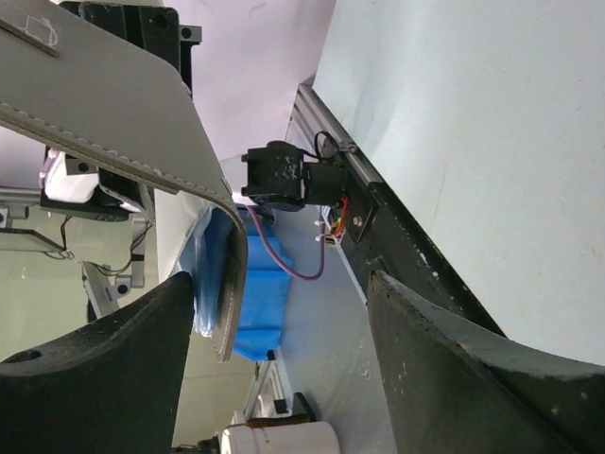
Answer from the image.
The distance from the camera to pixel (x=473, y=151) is 0.386 meters.
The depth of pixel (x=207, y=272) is 0.140 meters.
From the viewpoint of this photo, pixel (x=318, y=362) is 0.684 meters away.
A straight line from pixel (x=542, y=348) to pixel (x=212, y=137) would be 0.708 meters long.
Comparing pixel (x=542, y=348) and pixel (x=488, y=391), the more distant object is pixel (x=542, y=348).
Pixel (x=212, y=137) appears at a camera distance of 0.847 meters.
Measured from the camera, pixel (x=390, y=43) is 0.522 meters away.
